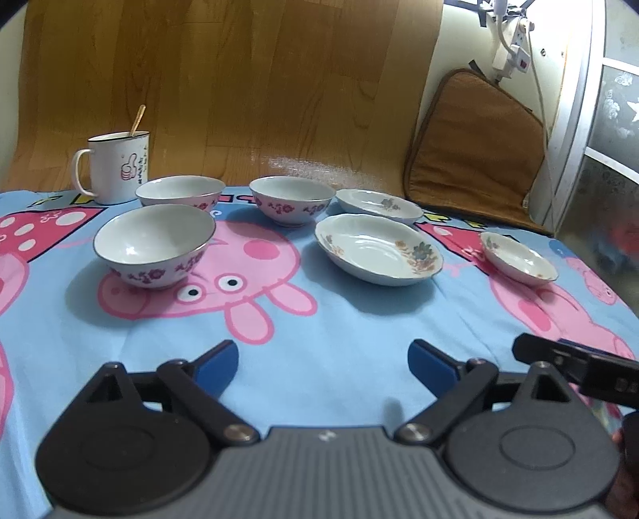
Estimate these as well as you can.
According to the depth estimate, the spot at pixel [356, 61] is 15.5 in from the camera.
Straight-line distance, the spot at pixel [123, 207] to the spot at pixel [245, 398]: 11.9 in.
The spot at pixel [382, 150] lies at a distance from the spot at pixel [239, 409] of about 19.3 in.
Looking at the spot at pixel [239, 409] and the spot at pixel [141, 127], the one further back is the spot at pixel [141, 127].
